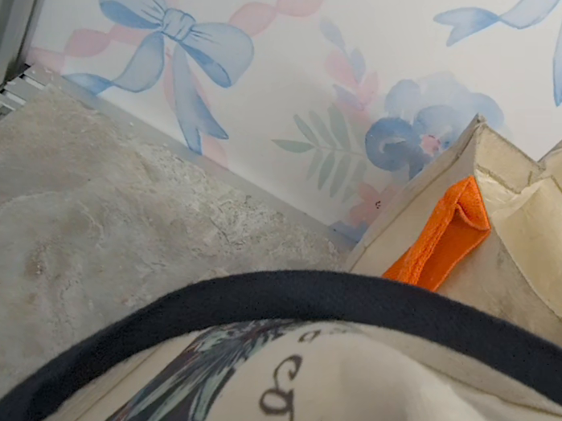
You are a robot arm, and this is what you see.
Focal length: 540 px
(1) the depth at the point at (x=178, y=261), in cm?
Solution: 48.9 centimetres
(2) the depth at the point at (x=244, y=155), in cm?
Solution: 60.3 centimetres
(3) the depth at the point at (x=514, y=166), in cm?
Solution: 35.3 centimetres
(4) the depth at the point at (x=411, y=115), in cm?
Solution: 53.7 centimetres
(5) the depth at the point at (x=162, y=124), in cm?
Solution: 60.0 centimetres
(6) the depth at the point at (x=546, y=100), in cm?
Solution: 49.9 centimetres
